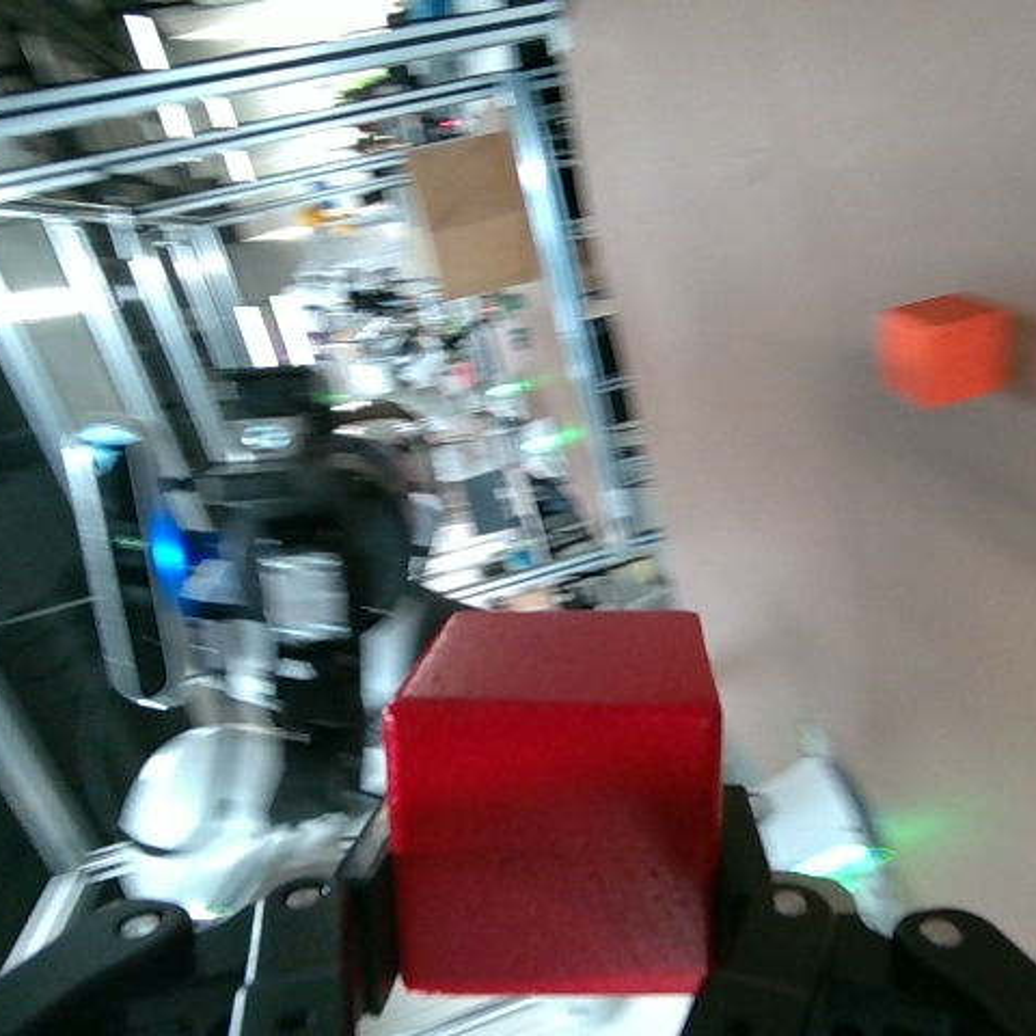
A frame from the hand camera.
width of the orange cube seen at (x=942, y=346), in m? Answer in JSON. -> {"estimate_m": 0.073}
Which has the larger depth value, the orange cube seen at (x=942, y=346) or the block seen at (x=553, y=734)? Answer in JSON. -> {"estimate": "orange cube"}
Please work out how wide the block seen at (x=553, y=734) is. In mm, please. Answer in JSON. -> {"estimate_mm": 48}
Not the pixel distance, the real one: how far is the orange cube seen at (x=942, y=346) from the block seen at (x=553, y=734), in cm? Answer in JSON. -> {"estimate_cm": 40.9}
